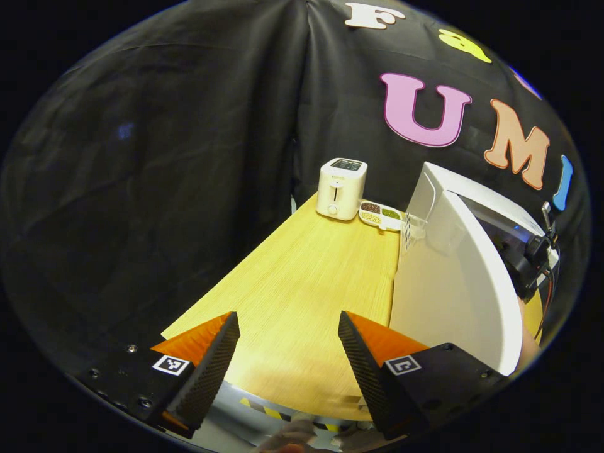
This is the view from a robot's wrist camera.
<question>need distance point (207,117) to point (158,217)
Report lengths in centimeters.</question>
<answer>28.3</answer>
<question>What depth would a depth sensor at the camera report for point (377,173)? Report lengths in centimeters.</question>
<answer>70.1</answer>
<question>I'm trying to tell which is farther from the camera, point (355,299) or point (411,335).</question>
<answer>point (355,299)</answer>
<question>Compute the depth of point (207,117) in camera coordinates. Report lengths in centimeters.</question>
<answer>36.8</answer>
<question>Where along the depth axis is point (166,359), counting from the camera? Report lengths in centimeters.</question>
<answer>5.5</answer>
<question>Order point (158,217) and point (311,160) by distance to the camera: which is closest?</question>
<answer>point (158,217)</answer>
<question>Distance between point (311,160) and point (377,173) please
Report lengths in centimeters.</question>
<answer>26.3</answer>
